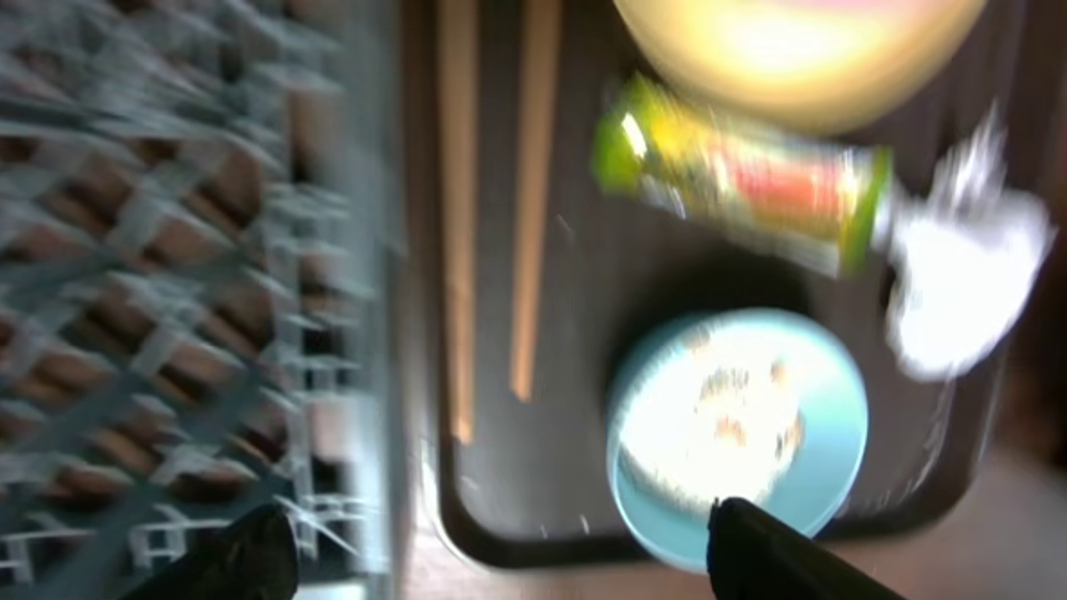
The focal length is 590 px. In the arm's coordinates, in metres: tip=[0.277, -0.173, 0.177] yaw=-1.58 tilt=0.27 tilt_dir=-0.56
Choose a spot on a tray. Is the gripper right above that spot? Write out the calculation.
Tray: at (640, 269)
Going straight down, the gripper lands at: (436, 314)
Offset right in the picture ≈ 0.097 m
Offset up in the picture ≈ 0.019 m
Picture right, in the arm's axes = (cos(yaw), sin(yaw)) = (cos(-1.58), sin(-1.58)) = (-0.009, -1.000)
Picture up, in the arm's axes = (-sin(yaw), cos(yaw)) = (1.000, -0.009)
Move = offset right × picture right + offset up × picture up = 0.097 × (-0.009, -1.000) + 0.019 × (1.000, -0.009) = (0.018, -0.097) m
New position = tip + move = (0.277, -0.173) + (0.018, -0.097) = (0.295, -0.270) m
Distance to move = √(0.018² + (-0.097)²) = 0.099 m
Lined up (within 0.02 m)? 0.099 ≥ 0.02, so no
